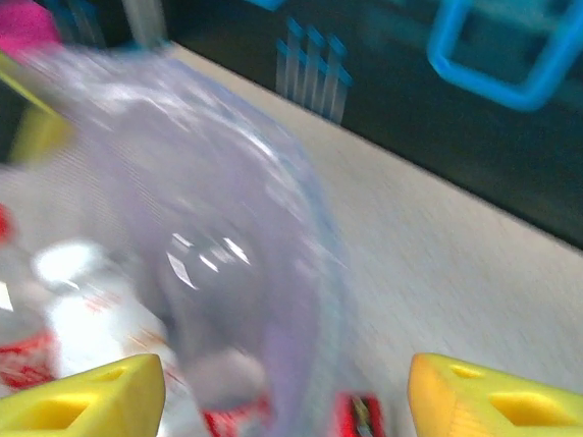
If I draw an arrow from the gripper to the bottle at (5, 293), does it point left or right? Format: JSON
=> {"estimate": "left"}
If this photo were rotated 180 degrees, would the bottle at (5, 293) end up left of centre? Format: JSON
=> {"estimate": "no"}
